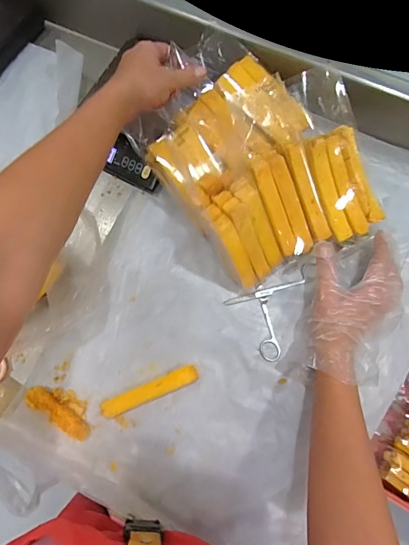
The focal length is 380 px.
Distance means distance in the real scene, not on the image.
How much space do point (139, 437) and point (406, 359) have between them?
1.165 feet

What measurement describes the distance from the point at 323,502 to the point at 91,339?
1.073 ft

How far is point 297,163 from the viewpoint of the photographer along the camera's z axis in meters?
0.45

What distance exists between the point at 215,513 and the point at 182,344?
0.643 ft

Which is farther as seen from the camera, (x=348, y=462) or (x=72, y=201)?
(x=348, y=462)

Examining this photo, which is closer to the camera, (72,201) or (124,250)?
(72,201)

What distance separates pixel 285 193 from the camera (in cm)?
46.5

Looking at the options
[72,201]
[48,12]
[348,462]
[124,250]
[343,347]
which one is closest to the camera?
[72,201]

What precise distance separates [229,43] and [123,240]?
0.30 meters

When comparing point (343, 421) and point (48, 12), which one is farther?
point (48, 12)

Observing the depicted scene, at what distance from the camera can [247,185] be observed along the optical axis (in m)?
0.41

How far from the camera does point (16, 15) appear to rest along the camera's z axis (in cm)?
62.5

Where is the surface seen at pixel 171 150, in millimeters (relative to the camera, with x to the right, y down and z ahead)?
(-39, -145, 455)

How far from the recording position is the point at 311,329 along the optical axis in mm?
450

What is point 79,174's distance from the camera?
326 mm

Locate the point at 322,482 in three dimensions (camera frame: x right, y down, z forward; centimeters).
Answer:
(11.2, 19.8, 36.3)

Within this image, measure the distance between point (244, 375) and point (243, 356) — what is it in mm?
23

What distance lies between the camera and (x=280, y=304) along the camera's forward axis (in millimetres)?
506

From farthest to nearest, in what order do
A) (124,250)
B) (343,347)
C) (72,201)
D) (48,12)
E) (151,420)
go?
(48,12)
(124,250)
(151,420)
(343,347)
(72,201)

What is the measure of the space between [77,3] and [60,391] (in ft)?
2.14

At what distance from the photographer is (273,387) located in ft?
1.58

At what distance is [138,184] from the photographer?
56.3cm

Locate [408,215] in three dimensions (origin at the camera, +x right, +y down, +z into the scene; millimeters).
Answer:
(282, -79, 531)
